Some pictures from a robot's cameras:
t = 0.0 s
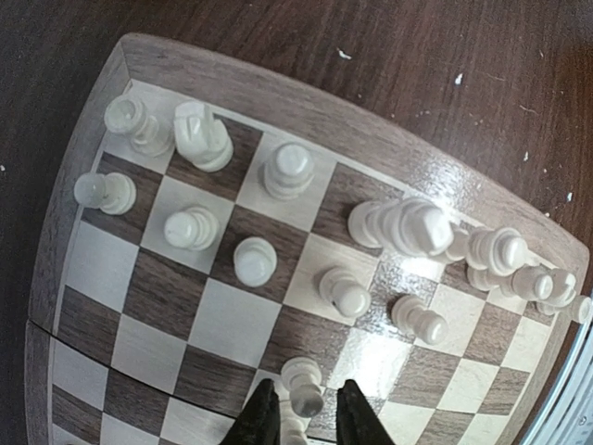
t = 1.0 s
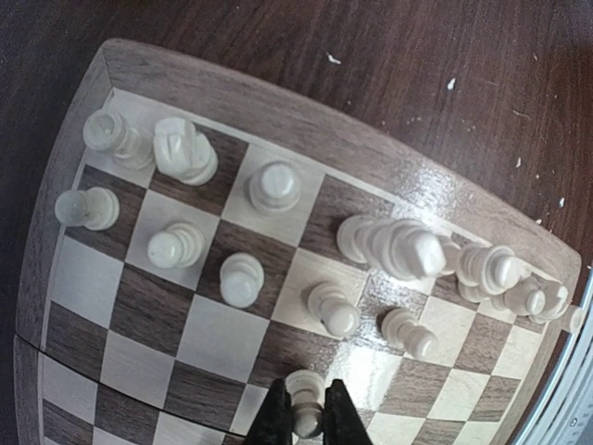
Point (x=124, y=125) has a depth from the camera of 7.9 centimeters.
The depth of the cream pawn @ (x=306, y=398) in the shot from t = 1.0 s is 8.5 centimeters.
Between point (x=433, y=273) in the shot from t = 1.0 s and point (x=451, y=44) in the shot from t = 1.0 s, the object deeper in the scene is point (x=451, y=44) in the shot from t = 1.0 s.
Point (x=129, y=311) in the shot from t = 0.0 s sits 11.2 centimeters from the camera.
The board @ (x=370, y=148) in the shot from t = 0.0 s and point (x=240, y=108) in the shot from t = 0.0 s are 5.4 centimeters apart.
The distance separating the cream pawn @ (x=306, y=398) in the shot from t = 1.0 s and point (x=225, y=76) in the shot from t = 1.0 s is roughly 11.7 centimeters.
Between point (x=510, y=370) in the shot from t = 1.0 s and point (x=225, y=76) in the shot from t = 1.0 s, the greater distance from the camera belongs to point (x=510, y=370) in the shot from t = 1.0 s.
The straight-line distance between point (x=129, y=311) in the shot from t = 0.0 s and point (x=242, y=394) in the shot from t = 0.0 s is 5.9 centimeters.
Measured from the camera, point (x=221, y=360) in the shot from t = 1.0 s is 11.4 centimeters away.
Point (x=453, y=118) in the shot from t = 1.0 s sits 15.0 centimeters from the camera.
